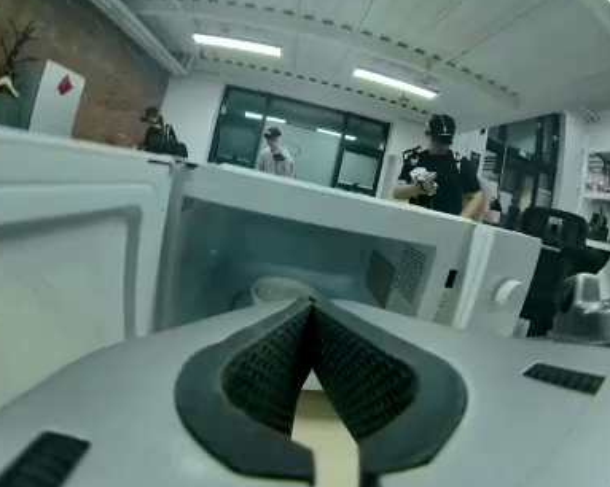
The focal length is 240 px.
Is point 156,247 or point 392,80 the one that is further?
point 392,80

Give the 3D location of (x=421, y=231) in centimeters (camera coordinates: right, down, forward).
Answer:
(12.5, -0.9, 24.8)

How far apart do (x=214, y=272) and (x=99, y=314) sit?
29.3cm

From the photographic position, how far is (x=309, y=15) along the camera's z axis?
1.904 m

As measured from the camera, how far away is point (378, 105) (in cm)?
384.1

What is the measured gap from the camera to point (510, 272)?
0.235 m

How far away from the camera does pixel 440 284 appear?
270mm

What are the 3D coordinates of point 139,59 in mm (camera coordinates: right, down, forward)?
(-2593, -2626, 2532)

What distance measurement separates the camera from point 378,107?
3.854 metres

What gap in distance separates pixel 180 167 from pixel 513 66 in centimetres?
356.3

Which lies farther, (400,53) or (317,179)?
(317,179)

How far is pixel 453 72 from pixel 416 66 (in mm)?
558

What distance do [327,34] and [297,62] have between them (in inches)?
45.61

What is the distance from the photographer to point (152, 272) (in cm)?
21.4

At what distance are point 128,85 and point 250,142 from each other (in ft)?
7.409

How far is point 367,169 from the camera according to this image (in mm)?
4227

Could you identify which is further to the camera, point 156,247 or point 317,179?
point 317,179

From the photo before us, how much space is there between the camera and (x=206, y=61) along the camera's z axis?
3361mm

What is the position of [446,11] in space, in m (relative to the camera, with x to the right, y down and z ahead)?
(1.356, -2.062, 1.364)

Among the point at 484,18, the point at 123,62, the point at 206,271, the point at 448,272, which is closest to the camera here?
the point at 448,272

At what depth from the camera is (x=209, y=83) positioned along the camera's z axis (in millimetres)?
3562

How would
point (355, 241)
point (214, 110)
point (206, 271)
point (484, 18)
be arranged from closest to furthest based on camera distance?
1. point (206, 271)
2. point (355, 241)
3. point (484, 18)
4. point (214, 110)

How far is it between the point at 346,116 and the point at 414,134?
1.388 metres
